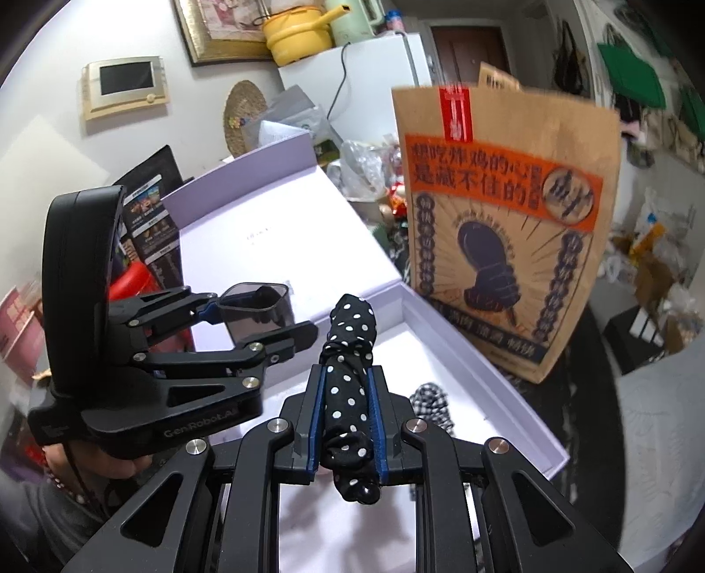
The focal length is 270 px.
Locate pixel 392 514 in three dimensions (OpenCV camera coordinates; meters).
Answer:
(0.034, 0.161, 0.157)

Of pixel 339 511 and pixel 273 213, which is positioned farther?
pixel 273 213

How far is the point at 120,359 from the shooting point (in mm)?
94

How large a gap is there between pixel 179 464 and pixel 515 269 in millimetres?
213

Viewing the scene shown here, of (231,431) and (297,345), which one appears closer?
(297,345)

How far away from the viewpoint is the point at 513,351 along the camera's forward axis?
0.673ft

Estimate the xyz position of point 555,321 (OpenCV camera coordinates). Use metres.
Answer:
(0.154, 0.015, 0.158)

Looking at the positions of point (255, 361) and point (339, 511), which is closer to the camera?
point (255, 361)

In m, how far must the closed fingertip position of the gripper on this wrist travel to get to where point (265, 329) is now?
0.06

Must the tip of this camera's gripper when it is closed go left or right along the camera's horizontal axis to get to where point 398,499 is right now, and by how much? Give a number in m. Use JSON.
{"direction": "right", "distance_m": 0.039}

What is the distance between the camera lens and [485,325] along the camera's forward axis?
21.5 centimetres

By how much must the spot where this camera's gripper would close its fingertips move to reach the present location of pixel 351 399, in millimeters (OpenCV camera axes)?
(0, 1, -29)

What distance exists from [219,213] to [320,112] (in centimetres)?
29.3

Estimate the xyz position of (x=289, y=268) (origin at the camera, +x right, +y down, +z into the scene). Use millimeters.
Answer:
(-61, -34, 279)

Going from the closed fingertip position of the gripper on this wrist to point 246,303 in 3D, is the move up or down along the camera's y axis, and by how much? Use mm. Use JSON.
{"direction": "up", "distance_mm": 35}

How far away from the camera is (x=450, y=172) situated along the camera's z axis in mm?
162

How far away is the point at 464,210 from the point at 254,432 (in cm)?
18.3

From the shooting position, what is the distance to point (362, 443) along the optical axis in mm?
88

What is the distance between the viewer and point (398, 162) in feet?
1.70

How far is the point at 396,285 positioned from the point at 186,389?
21.3 centimetres

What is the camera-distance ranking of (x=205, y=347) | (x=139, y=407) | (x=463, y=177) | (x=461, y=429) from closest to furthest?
(x=139, y=407) → (x=463, y=177) → (x=461, y=429) → (x=205, y=347)

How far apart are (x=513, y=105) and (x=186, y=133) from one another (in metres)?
0.74

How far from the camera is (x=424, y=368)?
0.25 metres

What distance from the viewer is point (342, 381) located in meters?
0.11

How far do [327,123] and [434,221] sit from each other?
40.0cm

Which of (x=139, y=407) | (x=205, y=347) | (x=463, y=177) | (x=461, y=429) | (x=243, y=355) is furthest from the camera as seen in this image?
(x=205, y=347)

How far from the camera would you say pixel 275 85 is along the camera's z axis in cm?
80.8
